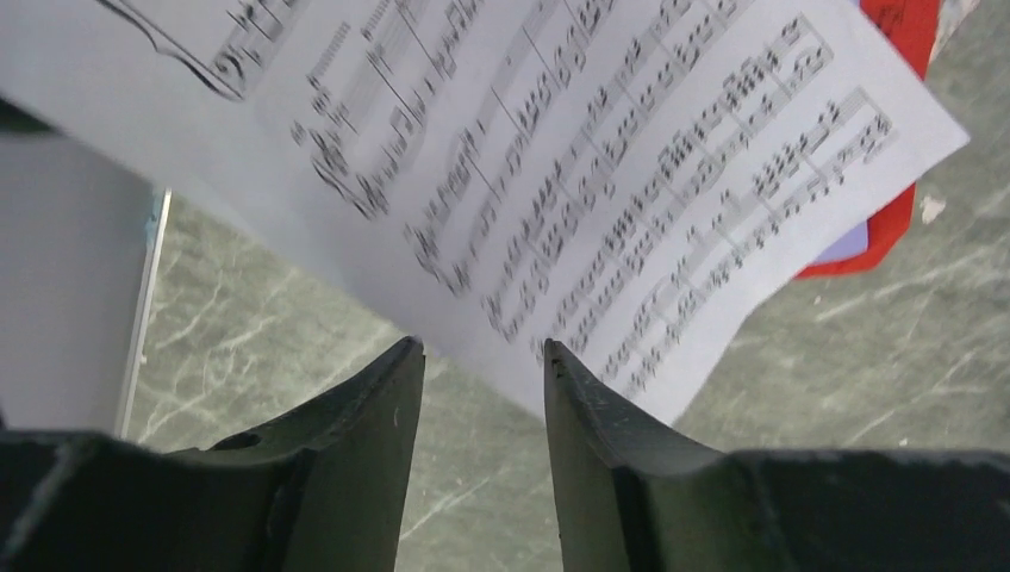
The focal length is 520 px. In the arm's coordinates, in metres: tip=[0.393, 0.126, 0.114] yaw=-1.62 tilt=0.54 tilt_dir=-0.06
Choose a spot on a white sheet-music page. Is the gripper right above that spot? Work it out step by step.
White sheet-music page: pixel (572, 179)
Spot straight below the gripper: (491, 254)
Offset right in the picture ≈ 0.034 m
Offset up in the picture ≈ 0.039 m
Picture right, in the arm's axes = (cos(yaw), sin(yaw)) = (cos(-1.62), sin(-1.62)) = (-0.049, -0.999)
Picture up, in the arm's axes = (-sin(yaw), cos(yaw)) = (0.999, -0.049)
Move = offset right × picture right + offset up × picture up = 0.034 × (-0.049, -0.999) + 0.039 × (0.999, -0.049) = (0.037, -0.036) m
New position = tip + move = (0.393, 0.126) + (0.037, -0.036) = (0.430, 0.090) m
Length of the move = √(0.037² + (-0.036)²) = 0.052 m
Lined up (within 0.02 m)? 0.052 ≥ 0.02, so no
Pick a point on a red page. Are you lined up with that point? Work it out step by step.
Red page: pixel (887, 227)
Spot straight below the gripper: (491, 254)
Offset right in the picture ≈ 0.182 m
Offset up in the picture ≈ 0.016 m
Picture right, in the arm's axes = (cos(yaw), sin(yaw)) = (cos(-1.62), sin(-1.62)) = (-0.049, -0.999)
Picture up, in the arm's axes = (-sin(yaw), cos(yaw)) = (0.999, -0.049)
Move = offset right × picture right + offset up × picture up = 0.182 × (-0.049, -0.999) + 0.016 × (0.999, -0.049) = (0.007, -0.183) m
New position = tip + move = (0.393, 0.126) + (0.007, -0.183) = (0.400, -0.057) m
Length of the move = √(0.007² + (-0.183)²) = 0.183 m
Lined up (within 0.02 m)? 0.183 ≥ 0.02, so no
